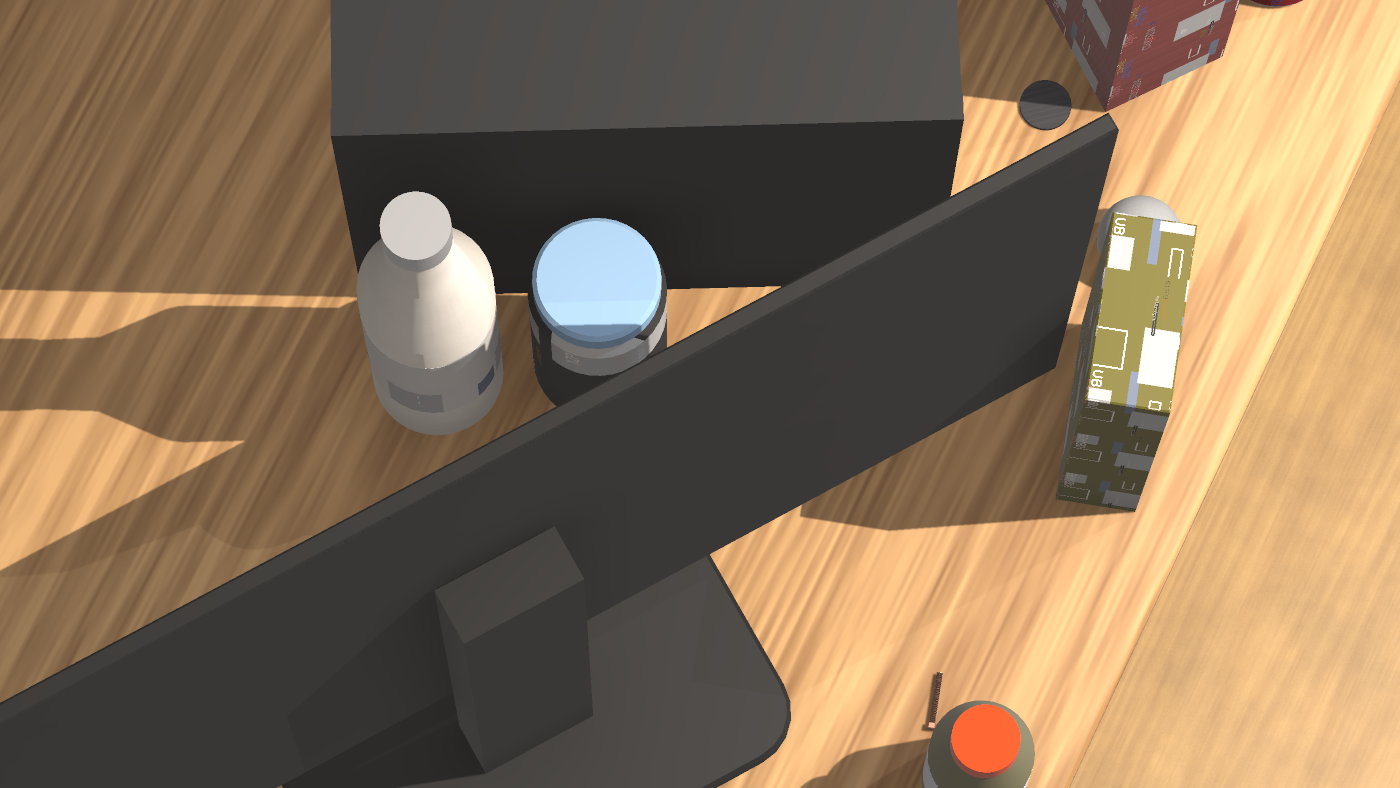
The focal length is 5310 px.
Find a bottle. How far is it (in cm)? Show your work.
Pixel: (979, 749)
Edges: (929, 744), (1033, 744)
Size in pixels = 1033 − 929 = 104 px
True size ≈ 4.5 cm
Distance from the camera = focal length × true size ÷ size in pixels = 5310 × 4.5 ÷ 104 = 229.8 cm
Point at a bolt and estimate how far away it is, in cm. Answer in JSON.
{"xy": [935, 702], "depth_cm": 240.1}
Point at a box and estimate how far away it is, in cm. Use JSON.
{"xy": [1126, 361], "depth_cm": 226.4}
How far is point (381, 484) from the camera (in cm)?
243.0
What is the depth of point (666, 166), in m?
2.27
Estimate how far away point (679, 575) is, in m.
2.41
